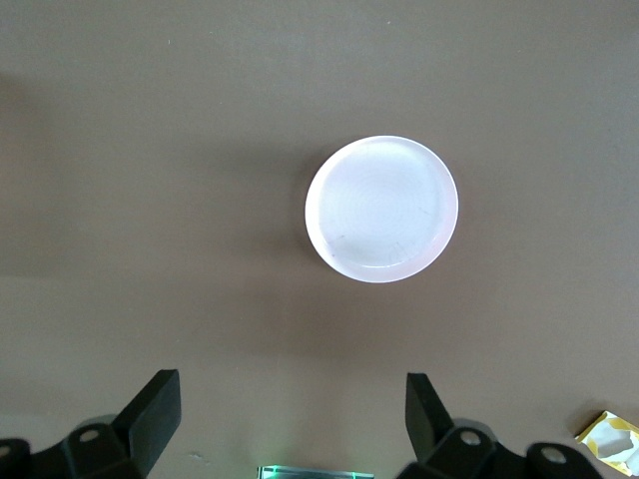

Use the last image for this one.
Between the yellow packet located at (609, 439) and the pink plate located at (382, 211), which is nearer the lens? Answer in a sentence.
Of the pink plate located at (382, 211) and the yellow packet located at (609, 439), the one in front from the camera's view is the pink plate.

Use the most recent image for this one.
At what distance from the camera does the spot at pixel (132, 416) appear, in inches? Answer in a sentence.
The spot at pixel (132, 416) lies at roughly 4.6 in from the camera.

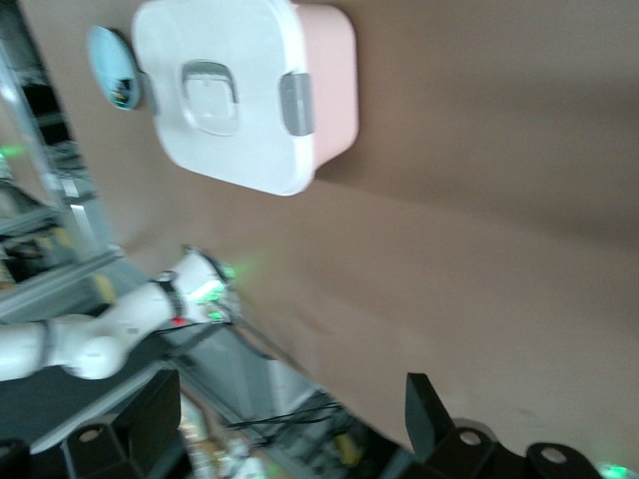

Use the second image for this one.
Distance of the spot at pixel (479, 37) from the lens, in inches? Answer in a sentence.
From where the picture was taken, the spot at pixel (479, 37) is about 16.3 in away.

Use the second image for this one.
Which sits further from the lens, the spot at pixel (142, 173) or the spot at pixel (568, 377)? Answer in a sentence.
In terms of distance to the camera, between the spot at pixel (568, 377) and the spot at pixel (142, 173) the larger belongs to the spot at pixel (142, 173).

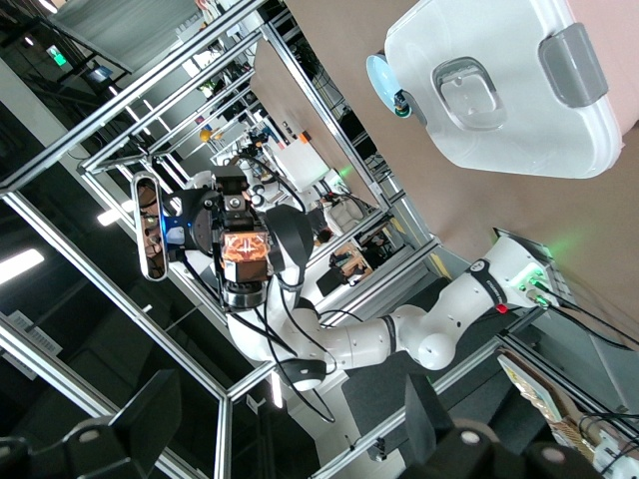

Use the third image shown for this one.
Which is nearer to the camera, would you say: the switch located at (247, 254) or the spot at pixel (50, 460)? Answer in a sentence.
The switch located at (247, 254) and the spot at pixel (50, 460) differ in depth, and the closer of them is the spot at pixel (50, 460).

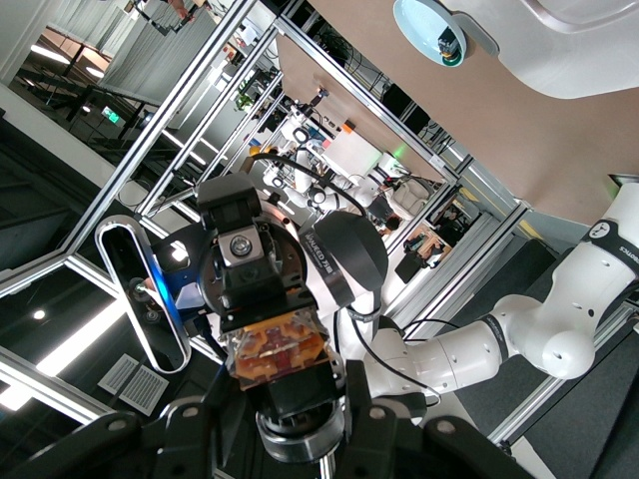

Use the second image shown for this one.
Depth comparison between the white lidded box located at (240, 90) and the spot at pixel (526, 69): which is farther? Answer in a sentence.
Between the spot at pixel (526, 69) and the white lidded box located at (240, 90), the one that lies farther from the camera is the white lidded box located at (240, 90).

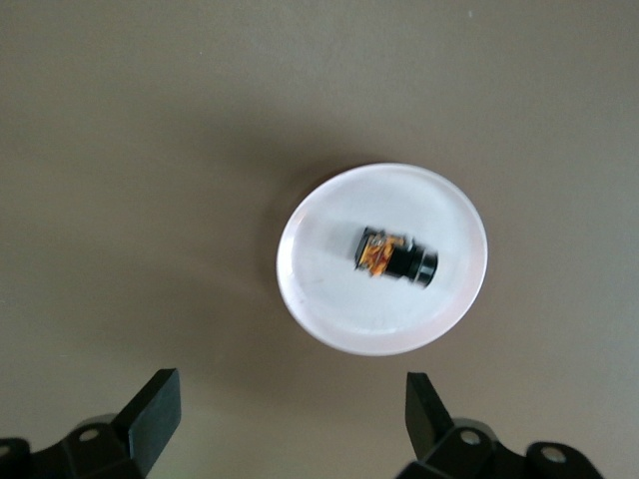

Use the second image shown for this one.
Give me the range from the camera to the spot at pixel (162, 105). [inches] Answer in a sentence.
Looking through the camera, the spot at pixel (162, 105) is about 23.7 in away.

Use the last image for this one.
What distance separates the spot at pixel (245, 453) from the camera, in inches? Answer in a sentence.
The camera depth at the spot at pixel (245, 453) is 17.8 in.

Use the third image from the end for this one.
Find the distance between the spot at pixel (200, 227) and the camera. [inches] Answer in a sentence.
The camera sees the spot at pixel (200, 227) at a depth of 18.9 in.

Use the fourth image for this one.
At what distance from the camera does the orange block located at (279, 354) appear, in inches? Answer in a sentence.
The distance from the camera to the orange block located at (279, 354) is 6.1 in.

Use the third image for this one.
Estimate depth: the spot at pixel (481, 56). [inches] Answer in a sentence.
Along the camera's viewing axis, the spot at pixel (481, 56) is 15.9 in out.

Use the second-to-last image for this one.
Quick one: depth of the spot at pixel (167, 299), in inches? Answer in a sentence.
The distance between the lens and the spot at pixel (167, 299) is 11.1 in.

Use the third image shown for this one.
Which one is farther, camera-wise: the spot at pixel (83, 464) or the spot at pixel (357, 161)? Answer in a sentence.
In terms of distance to the camera, between the spot at pixel (83, 464) and the spot at pixel (357, 161) the larger belongs to the spot at pixel (357, 161).

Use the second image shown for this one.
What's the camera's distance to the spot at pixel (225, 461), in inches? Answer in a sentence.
The z-distance from the camera to the spot at pixel (225, 461) is 67.1 in.

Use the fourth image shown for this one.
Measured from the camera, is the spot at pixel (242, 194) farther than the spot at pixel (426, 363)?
No.

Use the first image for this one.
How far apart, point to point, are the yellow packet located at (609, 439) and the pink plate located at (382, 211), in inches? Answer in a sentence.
The yellow packet located at (609, 439) and the pink plate located at (382, 211) are 20.5 in apart.

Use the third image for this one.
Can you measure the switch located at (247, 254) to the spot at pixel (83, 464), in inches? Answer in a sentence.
The real-world distance between the switch located at (247, 254) and the spot at pixel (83, 464) is approximately 12.4 in.

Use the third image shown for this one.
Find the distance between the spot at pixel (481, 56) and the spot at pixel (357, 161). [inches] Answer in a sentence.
The segment joining the spot at pixel (481, 56) and the spot at pixel (357, 161) has a length of 77.2 in.

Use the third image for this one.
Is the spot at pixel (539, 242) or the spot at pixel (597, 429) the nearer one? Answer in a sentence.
Comparing the spot at pixel (539, 242) with the spot at pixel (597, 429), the nearer to the camera is the spot at pixel (539, 242).

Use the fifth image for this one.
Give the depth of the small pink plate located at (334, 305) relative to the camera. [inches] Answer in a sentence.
The distance from the camera to the small pink plate located at (334, 305) is 14.7 in.

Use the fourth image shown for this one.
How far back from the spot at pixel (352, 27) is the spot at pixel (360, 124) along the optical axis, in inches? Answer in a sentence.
The additional distance from the camera to the spot at pixel (360, 124), beyond the spot at pixel (352, 27), is 58.2 in.

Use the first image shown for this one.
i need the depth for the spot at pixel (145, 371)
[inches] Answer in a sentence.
From the lens, the spot at pixel (145, 371) is about 22.7 in away.

